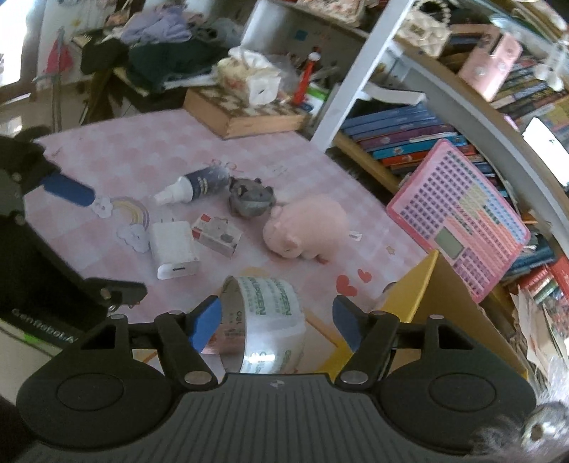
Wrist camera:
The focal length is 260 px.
Query: Which one's nearer, the point at <496, 251> or the point at <313, 294>?
Result: the point at <313, 294>
Query: In terms of distance to the camera, which is greater: the point at <294, 352> or the point at <391, 50>?
Result: the point at <391, 50>
Query: Say the depth of the point at <326, 218>. Report lengths in centimeters.
Result: 30 centimeters
Query: Find out if the point at <378, 88> is farther than 20 centimeters from the camera
(yes/no)
Result: yes
Query: Please compute the straight-line distance between the point at <378, 88> and the point at <294, 352>. Report lengths in centimeters.
Result: 57 centimeters
Query: How far away does the point at <354, 95> sit from the point where this was shot, in centimeters?
Result: 50 centimeters
